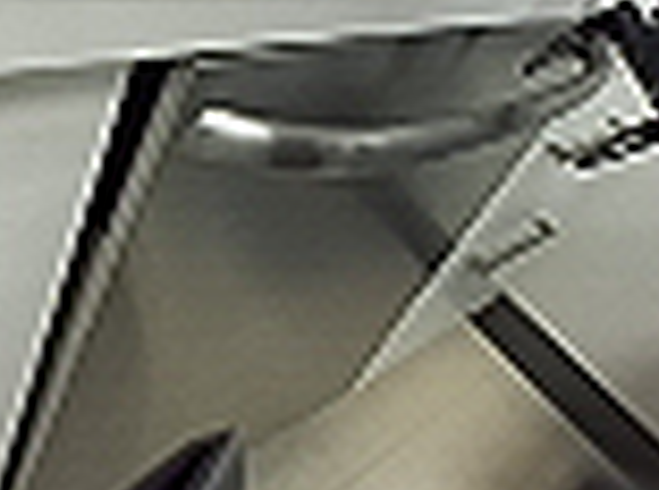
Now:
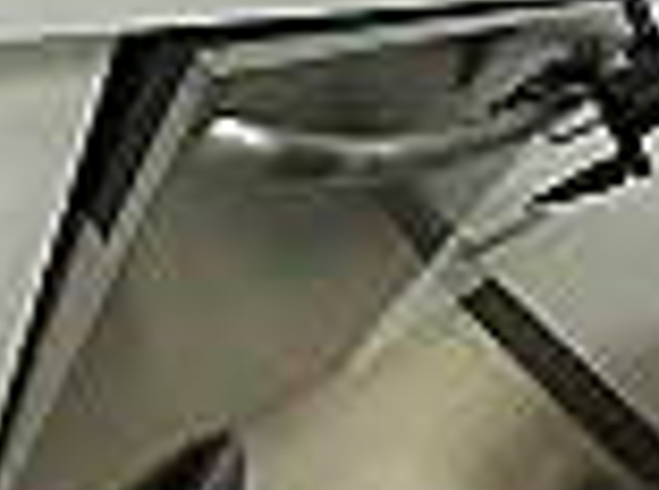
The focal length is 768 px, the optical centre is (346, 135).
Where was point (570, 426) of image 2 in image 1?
[578, 442]
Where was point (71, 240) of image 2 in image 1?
[88, 257]
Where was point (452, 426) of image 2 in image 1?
[462, 442]
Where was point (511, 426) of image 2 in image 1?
[519, 441]
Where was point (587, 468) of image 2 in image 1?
[598, 486]
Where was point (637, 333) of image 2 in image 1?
[648, 350]
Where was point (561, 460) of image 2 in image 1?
[572, 477]
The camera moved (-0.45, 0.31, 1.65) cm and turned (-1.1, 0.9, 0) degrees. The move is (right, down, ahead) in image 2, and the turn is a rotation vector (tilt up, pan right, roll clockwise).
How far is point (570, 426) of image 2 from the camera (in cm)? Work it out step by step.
In image 1: (578, 442)
Lens distortion: small
With the camera's turn undone = (578, 442) rotated by (1.1, -0.9, 0) degrees = (563, 424)
Shift in x = 563 − 570 = -7 px, too small to triangulate
Estimated depth ≈ 145.3 cm
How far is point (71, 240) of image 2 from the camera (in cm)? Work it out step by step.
In image 1: (88, 257)
Lens distortion: small
With the camera's turn undone = (88, 257) rotated by (1.1, -0.9, 0) degrees = (75, 243)
Shift in x = 75 − 71 = 4 px, too small to triangulate
Estimated depth ≈ 46.9 cm
